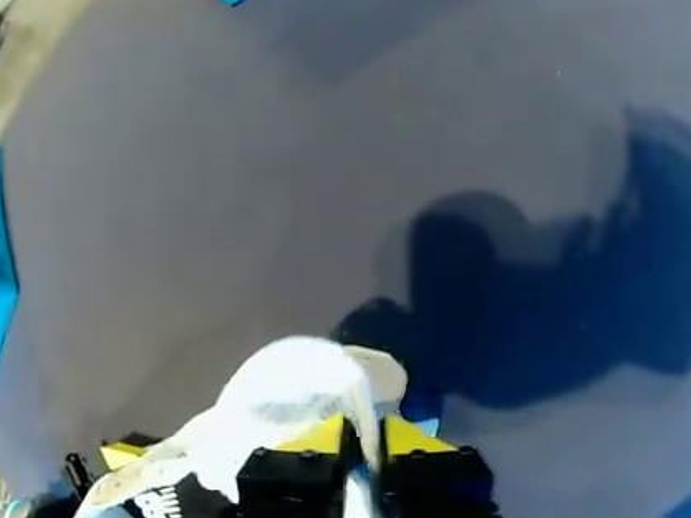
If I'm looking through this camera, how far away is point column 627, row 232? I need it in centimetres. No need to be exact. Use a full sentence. The range from the camera to point column 627, row 232 is 17 centimetres.
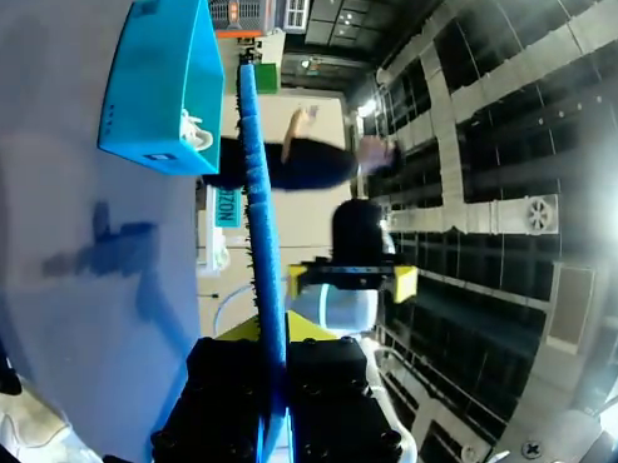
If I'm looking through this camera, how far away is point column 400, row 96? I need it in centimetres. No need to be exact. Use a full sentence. The range from the camera to point column 400, row 96 is 633 centimetres.
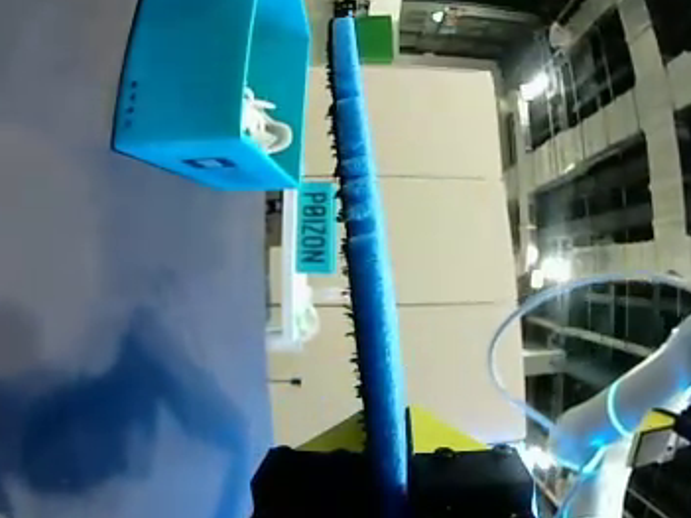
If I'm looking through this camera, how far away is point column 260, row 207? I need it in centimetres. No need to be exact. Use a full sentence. The range from the camera to point column 260, row 207 is 98 centimetres.
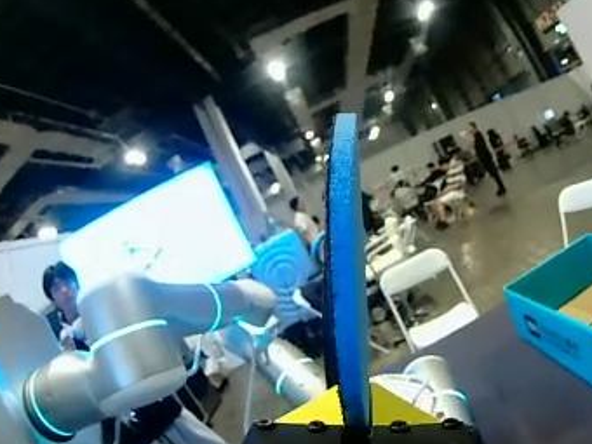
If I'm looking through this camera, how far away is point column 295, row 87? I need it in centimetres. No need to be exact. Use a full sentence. The range from the camera to point column 295, row 87 is 670 centimetres.
